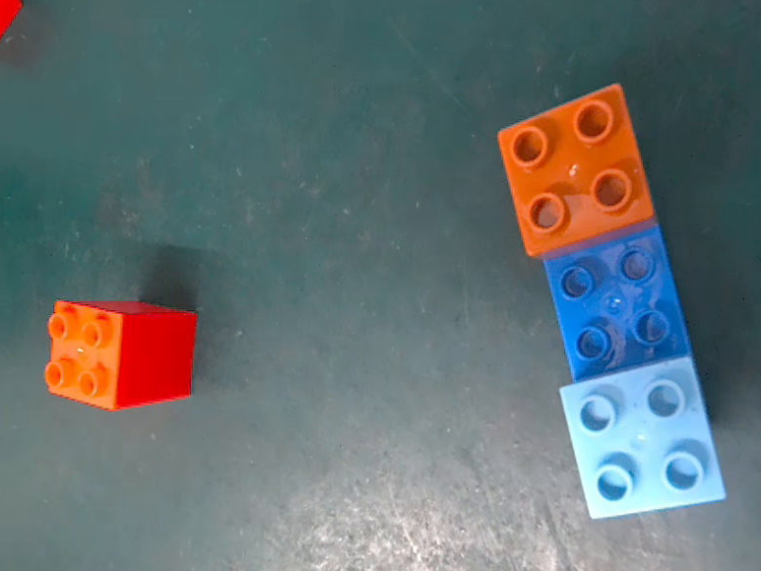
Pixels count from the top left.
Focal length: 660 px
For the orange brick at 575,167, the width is 1.2 inches.
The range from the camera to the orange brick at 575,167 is 6.5 inches.
